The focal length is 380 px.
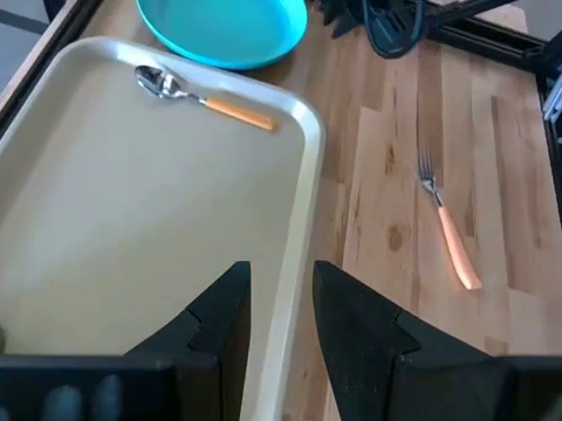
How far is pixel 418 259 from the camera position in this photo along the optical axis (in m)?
0.49

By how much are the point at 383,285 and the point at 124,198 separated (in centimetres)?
31.7

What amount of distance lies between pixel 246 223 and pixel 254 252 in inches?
1.39

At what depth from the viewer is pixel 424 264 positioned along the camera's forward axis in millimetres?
487

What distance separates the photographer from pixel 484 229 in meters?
0.54

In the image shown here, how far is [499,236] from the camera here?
0.54 metres

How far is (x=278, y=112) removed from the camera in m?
0.53

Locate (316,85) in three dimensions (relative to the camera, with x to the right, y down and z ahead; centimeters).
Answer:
(5.2, -18.7, 57.5)

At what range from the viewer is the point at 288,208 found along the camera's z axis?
46.6 cm

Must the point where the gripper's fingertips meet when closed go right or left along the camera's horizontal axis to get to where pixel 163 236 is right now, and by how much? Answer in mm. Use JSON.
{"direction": "left", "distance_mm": 132}

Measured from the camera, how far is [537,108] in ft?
2.26

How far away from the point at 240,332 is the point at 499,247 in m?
0.55

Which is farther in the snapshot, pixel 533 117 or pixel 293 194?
pixel 533 117

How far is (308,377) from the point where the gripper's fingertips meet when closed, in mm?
319

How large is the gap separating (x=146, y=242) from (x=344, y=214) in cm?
24.3

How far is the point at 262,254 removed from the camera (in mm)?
432

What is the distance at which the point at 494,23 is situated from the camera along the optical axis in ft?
2.40

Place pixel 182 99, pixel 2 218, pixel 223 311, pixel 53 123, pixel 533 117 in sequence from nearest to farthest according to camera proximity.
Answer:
pixel 223 311 → pixel 2 218 → pixel 53 123 → pixel 182 99 → pixel 533 117

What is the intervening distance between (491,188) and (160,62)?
0.50m

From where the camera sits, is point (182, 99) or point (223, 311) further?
point (182, 99)

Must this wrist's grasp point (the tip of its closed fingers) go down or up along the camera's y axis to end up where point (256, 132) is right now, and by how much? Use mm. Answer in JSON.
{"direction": "up", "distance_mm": 123}

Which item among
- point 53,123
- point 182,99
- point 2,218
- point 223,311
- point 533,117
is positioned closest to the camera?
point 223,311

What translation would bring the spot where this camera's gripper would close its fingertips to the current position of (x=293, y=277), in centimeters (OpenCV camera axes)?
(1.1, 5.3, 30.4)

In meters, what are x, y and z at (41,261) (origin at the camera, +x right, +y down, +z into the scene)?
(-0.242, 0.052, 0.364)

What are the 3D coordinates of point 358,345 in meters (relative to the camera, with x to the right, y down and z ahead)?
(0.015, 0.026, 0.074)

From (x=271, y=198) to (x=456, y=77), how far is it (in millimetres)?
427

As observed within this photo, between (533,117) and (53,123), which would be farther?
(533,117)
